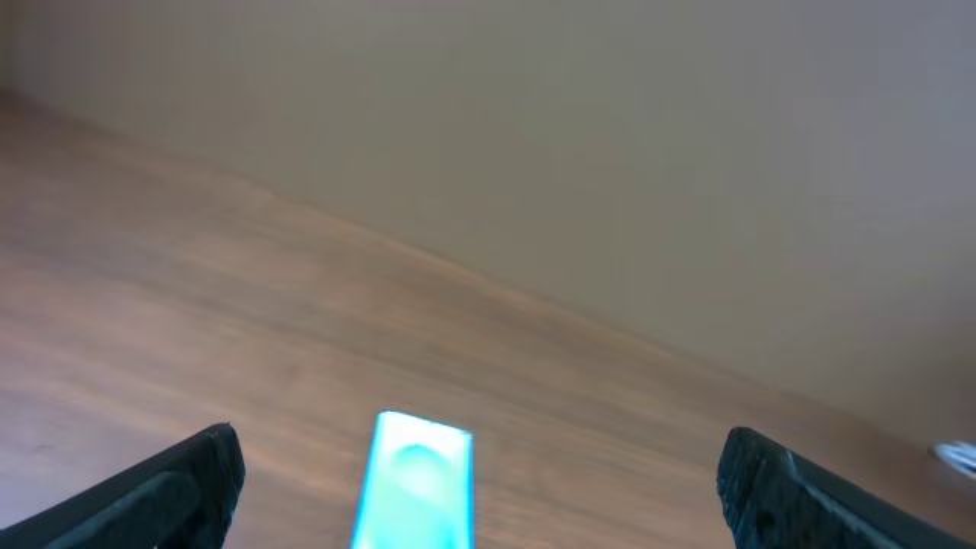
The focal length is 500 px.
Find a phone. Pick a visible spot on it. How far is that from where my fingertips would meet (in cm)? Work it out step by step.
Where the fingertips would meet: pixel (483, 450), depth: about 9.5 cm
Phone: pixel (418, 482), depth: about 32.0 cm
Forward = object depth - fingertip depth = 32.0 - 9.5 = 22.5 cm
Right of the fingertips: about -4.5 cm
Down from the fingertips: about 10.1 cm
Distance = sqrt(forward^2 + right^2 + down^2) = sqrt(22.5^2 + (-4.5)^2 + 10.1^2) = 25.1 cm
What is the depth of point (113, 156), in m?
0.533
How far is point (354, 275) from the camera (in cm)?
52.2
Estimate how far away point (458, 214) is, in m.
0.610
